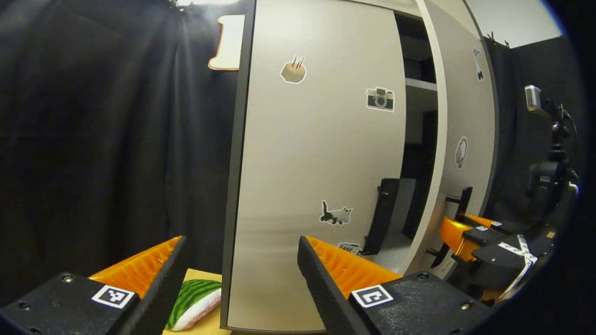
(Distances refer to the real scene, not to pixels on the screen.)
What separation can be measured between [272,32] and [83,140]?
1.728ft

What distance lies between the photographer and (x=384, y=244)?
61.5 centimetres

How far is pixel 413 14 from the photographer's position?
304 millimetres

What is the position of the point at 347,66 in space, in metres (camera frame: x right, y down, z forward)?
(0.082, -0.165, 0.307)

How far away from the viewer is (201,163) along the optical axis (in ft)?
2.750

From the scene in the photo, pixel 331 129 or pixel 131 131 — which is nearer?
pixel 331 129

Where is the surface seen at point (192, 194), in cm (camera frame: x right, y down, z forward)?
(-42.4, 13.8, 86.1)

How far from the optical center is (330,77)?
1.006 ft

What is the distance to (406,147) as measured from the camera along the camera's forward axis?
0.625 meters

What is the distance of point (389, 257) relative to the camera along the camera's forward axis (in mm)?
541

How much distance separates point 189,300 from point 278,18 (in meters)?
0.775

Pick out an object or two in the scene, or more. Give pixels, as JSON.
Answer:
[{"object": "toy watermelon slice", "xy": [194, 304]}]

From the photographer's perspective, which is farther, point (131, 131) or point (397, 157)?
point (131, 131)

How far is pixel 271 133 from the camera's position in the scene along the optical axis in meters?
0.312

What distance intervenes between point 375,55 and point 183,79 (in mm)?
755

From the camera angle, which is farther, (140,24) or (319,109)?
(140,24)

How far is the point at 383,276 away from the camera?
0.099 meters

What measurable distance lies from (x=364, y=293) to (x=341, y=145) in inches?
10.45
